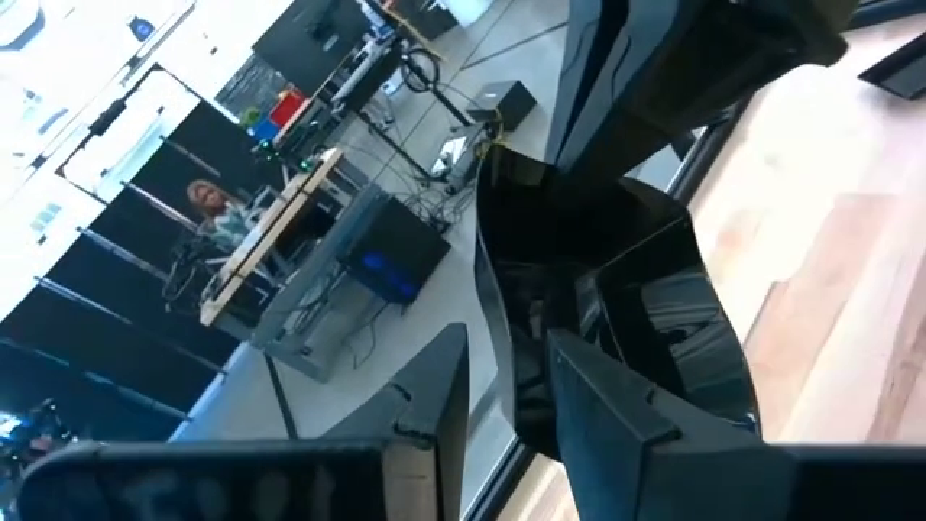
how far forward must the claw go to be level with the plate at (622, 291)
0.045 m
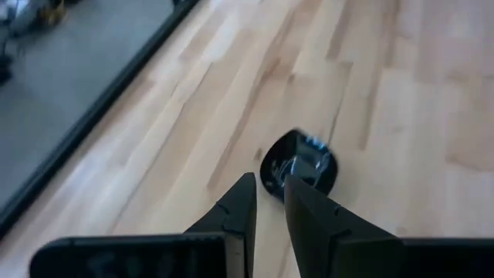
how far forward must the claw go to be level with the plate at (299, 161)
0.151 m
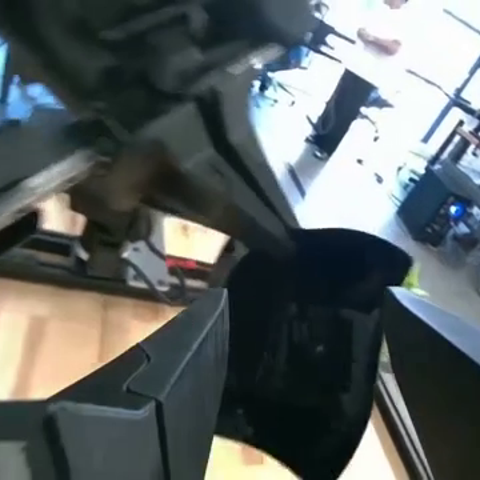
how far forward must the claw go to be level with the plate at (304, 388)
0.045 m
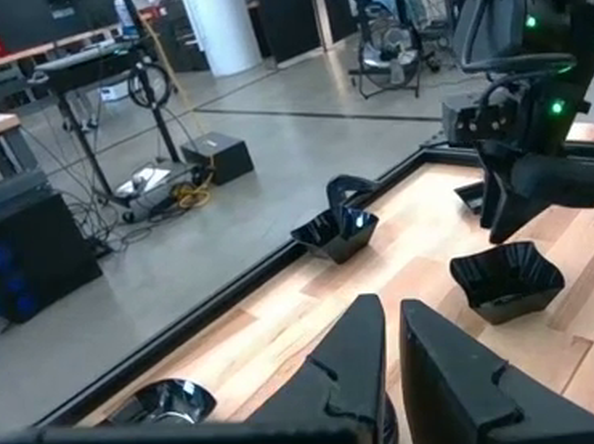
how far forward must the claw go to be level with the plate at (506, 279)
0.354 m
